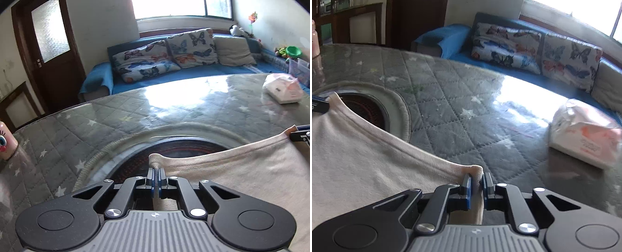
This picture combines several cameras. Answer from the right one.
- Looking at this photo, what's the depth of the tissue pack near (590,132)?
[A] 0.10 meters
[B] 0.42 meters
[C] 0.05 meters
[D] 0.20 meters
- [D]
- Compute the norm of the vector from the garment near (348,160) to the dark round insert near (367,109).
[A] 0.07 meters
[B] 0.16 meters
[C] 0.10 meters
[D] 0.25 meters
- [C]
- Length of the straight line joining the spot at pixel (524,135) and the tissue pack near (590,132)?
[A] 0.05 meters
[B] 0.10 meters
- [B]
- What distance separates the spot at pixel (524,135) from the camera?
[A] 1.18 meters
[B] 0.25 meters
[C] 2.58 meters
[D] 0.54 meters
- [B]
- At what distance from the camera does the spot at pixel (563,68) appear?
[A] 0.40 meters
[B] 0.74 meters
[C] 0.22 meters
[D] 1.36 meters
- [D]
